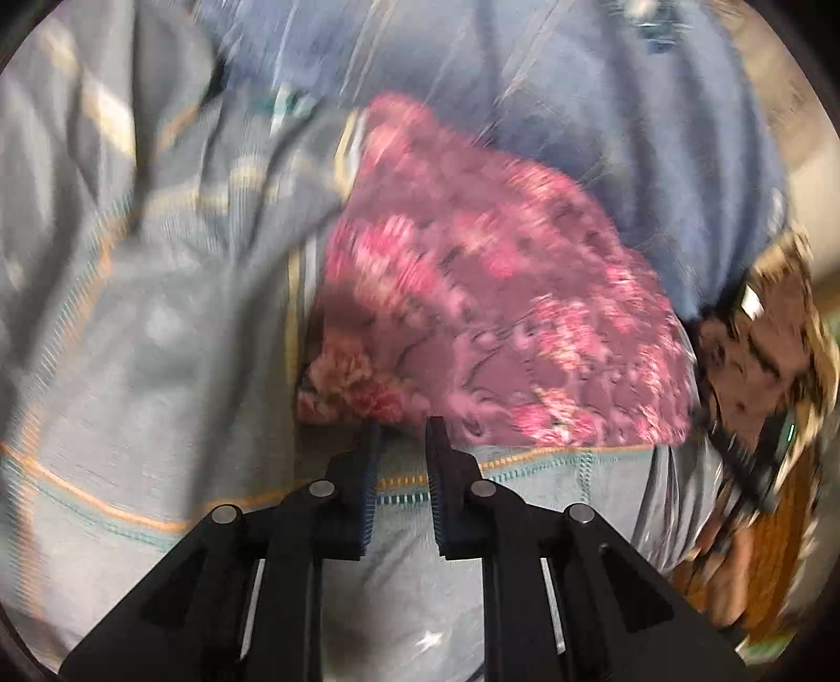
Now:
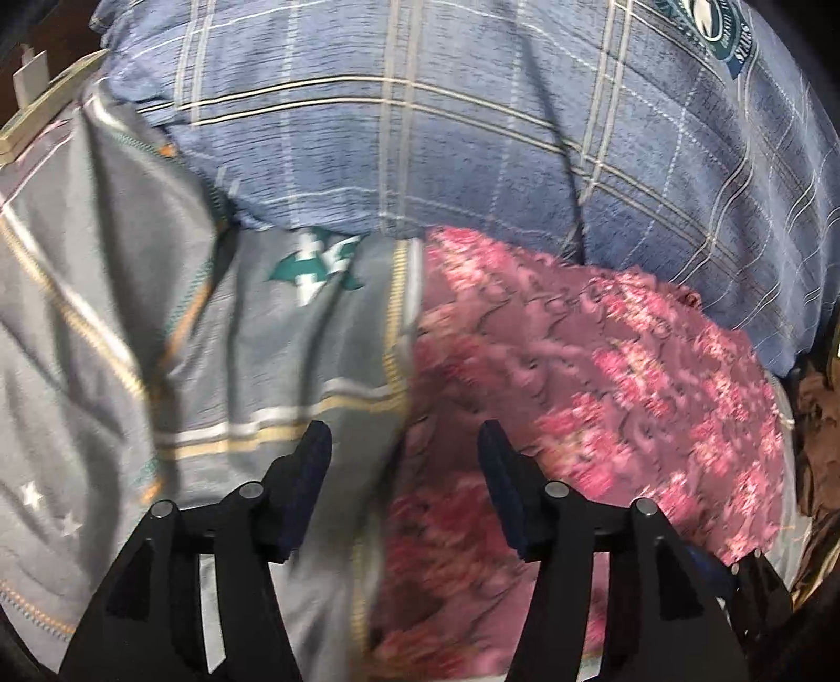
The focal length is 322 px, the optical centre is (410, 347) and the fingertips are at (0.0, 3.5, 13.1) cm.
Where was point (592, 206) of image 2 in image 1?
[507, 109]
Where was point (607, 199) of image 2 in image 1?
[520, 105]
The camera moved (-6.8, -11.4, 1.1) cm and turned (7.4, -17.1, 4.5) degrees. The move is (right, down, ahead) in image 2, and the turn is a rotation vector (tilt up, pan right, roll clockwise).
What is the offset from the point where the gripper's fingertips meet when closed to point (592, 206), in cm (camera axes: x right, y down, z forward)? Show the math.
Match in image 1: (507, 109)
Lens distortion: too large to triangulate
Estimated depth ≈ 20.3 cm
Right of the camera ≈ 14.1 cm
Down from the camera ≈ -10.9 cm
From the fingertips = (right, down, depth) - fingertips = (14.1, -10.9, 20.3) - (0.0, 3.5, 13.1) = (14.1, -14.4, 7.2) cm
Between the fingers? no
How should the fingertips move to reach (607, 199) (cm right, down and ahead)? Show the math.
Match in image 1: (520, 105)
Lens distortion: too large to triangulate
Estimated depth ≈ 19.7 cm
Right of the camera ≈ 15.3 cm
Down from the camera ≈ -11.5 cm
From the fingertips = (right, down, depth) - fingertips = (15.3, -11.5, 19.7) - (0.0, 3.5, 13.1) = (15.3, -15.0, 6.6) cm
Between the fingers? no
